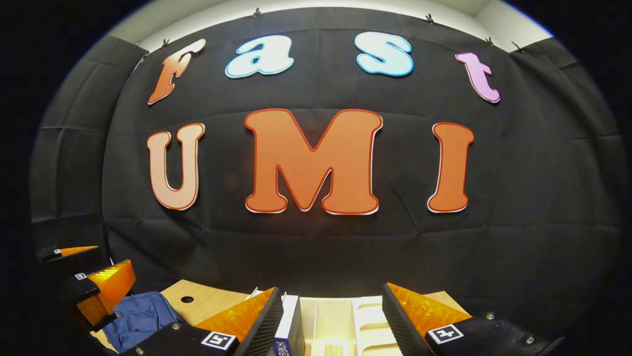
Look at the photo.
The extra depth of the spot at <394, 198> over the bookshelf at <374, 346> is 25 centimeters.
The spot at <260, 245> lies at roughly 52 centimeters from the camera.
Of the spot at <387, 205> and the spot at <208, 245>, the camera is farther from the spot at <208, 245>.
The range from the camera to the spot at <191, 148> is 50 centimeters.
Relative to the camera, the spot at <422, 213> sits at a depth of 47 centimeters.
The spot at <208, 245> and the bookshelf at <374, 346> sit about 56 centimeters from each other.
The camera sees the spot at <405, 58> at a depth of 48 centimeters.
